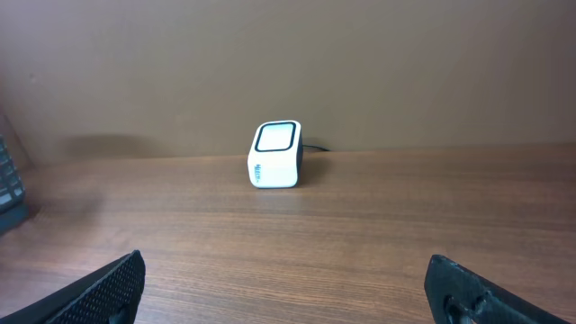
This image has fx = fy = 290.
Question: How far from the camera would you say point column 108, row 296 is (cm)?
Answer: about 7.6 centimetres

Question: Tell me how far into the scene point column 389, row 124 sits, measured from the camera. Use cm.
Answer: about 59.0 centimetres

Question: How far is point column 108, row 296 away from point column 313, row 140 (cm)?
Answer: about 58.6 centimetres

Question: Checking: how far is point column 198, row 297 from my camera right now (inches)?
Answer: about 13.0 inches

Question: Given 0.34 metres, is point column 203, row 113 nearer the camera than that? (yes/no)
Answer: no

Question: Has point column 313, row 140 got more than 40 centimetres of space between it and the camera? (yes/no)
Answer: yes

